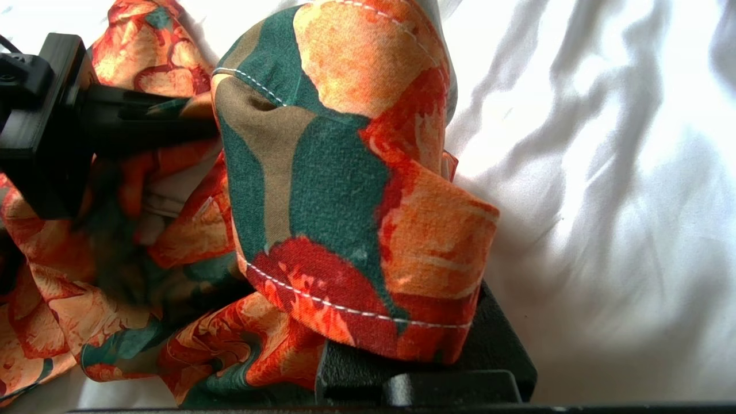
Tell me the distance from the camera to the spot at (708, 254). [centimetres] roughly 15.6 cm
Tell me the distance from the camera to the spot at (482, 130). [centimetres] roughly 20.8 cm
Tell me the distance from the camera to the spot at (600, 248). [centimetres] roughly 17.2 cm
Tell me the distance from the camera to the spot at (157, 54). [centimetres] roughly 27.7 cm
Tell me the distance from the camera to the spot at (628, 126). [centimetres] roughly 18.1 cm
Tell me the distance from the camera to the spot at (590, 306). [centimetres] roughly 16.7 cm
